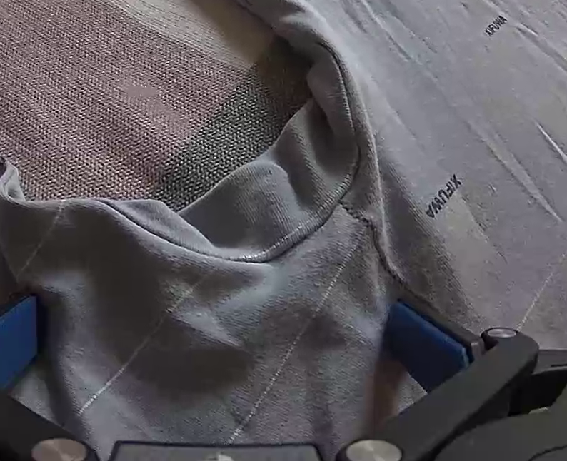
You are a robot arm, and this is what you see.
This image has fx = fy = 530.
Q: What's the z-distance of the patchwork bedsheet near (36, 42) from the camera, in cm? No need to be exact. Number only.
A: 17
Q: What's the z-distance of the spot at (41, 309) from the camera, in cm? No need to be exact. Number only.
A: 13
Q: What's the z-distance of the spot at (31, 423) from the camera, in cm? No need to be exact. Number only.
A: 6
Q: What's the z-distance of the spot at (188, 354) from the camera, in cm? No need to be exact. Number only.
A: 14
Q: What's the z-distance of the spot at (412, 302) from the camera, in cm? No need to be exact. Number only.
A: 14
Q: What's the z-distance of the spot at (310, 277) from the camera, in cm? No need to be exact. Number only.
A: 15
